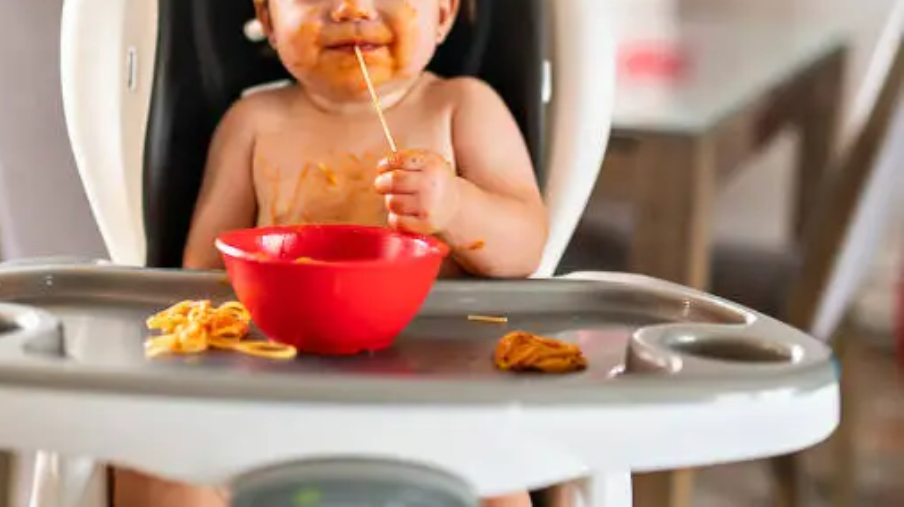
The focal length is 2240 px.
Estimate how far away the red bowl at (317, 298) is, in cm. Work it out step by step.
Endpoints: (217, 248), (446, 249)
Physical size: about 12.4 cm
Size in pixels = sqrt((446 - 217)^2 + (249 - 248)^2) = 229 px
Distance from the camera = focal length * physical size / size in pixels = 2240 * 12.4 / 229 = 121.3 cm
